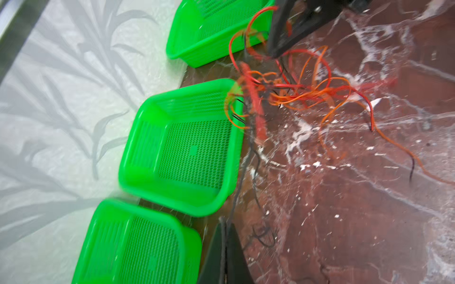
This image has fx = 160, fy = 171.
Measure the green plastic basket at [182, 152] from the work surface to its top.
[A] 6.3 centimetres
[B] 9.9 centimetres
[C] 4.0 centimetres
B
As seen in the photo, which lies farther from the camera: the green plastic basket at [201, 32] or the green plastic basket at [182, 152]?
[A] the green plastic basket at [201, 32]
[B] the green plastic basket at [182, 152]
A
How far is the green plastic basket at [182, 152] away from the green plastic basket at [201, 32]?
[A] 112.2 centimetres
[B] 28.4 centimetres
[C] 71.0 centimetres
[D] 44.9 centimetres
D
